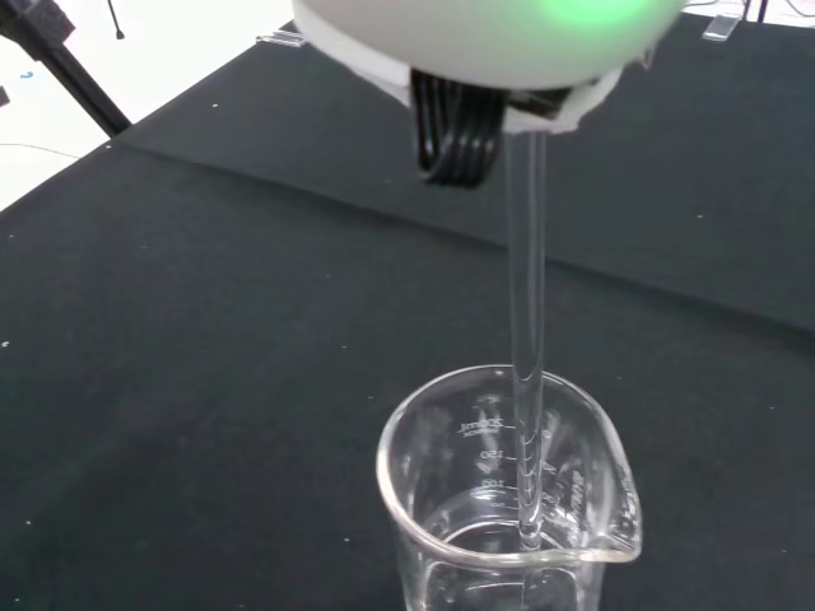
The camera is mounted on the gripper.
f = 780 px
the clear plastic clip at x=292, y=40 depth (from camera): 26.1in
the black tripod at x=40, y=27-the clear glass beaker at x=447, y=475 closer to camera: the clear glass beaker
